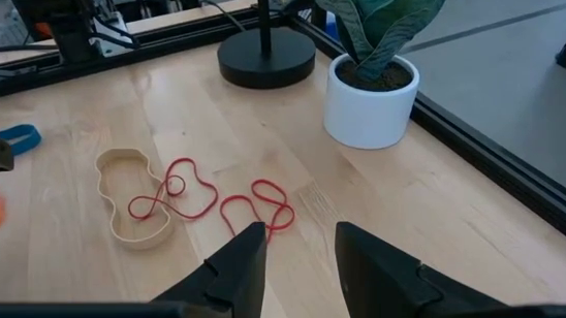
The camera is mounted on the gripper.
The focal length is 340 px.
From the middle of the image, which direction, left or right, should a sideways sweep go so that it reaches the border having never met the potted plant seen at (383, 16)?
left
Suppose a hand passes sideways just in front of the lens, blocking the black frame rail seen at (560, 207) earlier than the potted plant seen at (383, 16). From which side, right or left, did it enter?
right
